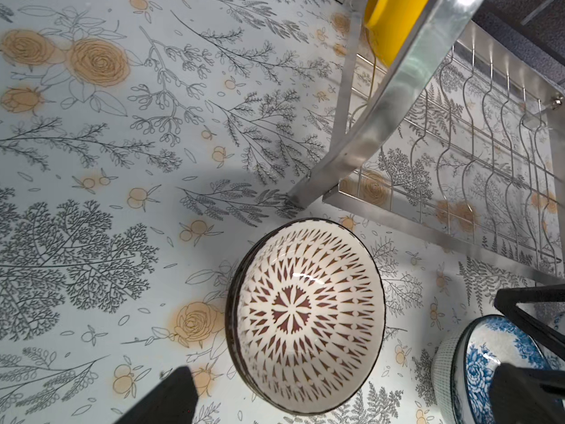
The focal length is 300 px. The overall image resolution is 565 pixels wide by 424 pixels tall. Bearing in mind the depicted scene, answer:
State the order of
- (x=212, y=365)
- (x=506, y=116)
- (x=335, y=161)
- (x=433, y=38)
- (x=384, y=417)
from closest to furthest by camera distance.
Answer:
(x=433, y=38)
(x=335, y=161)
(x=212, y=365)
(x=384, y=417)
(x=506, y=116)

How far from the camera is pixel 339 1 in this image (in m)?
0.370

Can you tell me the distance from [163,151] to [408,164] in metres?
0.260

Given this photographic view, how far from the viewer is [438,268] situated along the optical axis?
0.327m

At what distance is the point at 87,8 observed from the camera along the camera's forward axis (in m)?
0.274

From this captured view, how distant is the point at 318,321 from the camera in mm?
246

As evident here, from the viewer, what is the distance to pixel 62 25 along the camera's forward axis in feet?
0.870

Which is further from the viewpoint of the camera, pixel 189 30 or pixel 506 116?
pixel 506 116

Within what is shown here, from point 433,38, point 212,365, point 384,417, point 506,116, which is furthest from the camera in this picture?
point 506,116

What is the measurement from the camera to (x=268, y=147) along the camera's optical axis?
0.295 metres

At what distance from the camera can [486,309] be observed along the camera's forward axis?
33.5cm

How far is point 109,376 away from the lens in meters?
0.223

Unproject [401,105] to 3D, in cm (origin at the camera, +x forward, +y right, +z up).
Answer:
(15.3, 6.4, 5.3)

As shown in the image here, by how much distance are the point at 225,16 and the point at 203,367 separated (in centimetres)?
29.7

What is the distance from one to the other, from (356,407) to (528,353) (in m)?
0.176

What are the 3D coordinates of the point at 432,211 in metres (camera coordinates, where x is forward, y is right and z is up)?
(0.343, 0.184, 0.000)

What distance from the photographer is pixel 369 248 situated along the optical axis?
0.999ft

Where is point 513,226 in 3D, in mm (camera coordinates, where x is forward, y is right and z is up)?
(386, 335, -20)

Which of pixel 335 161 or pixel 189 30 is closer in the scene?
pixel 335 161

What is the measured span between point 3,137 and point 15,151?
0.010 metres

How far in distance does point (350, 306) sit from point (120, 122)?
226 mm

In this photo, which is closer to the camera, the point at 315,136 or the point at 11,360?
the point at 11,360

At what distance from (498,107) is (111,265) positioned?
548mm
